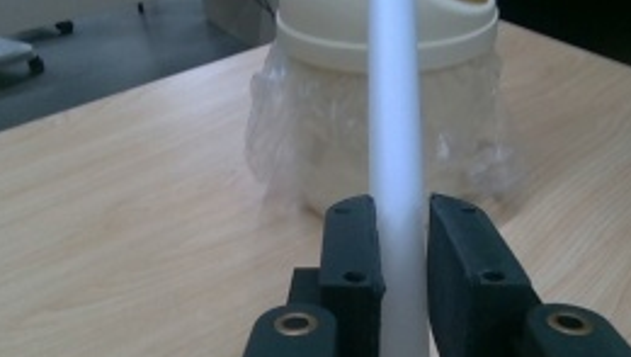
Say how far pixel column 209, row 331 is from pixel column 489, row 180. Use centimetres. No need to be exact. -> Approximately 21 centimetres.
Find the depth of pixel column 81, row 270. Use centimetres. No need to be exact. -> Approximately 35 centimetres.
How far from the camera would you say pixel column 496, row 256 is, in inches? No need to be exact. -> Approximately 3 inches.
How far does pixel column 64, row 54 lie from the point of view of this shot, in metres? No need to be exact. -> Approximately 2.00 metres.
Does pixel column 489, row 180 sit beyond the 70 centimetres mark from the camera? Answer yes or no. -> No.
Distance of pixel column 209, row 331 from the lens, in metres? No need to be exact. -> Approximately 0.31 metres.
